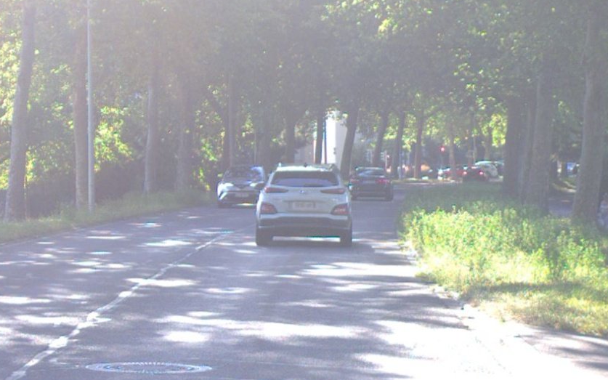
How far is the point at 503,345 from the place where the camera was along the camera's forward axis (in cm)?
2109

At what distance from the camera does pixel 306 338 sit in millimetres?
21867

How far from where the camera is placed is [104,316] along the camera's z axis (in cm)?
2484

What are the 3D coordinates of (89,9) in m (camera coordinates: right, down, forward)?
(-6.28, -5.25, 73.04)

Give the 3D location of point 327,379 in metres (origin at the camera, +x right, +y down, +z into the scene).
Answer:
(0.17, 1.36, 17.90)

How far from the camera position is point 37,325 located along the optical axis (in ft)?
77.4

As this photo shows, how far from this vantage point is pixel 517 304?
82.2 ft

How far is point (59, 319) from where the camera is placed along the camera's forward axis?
24602 mm

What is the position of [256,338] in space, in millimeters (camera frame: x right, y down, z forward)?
(-412, 1293, 21751)

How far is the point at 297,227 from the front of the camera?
4588cm

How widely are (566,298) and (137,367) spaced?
302 inches

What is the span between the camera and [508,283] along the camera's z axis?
28.9 meters

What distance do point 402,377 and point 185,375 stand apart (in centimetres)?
161

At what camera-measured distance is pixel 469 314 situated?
25389 mm

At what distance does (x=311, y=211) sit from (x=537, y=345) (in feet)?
82.7
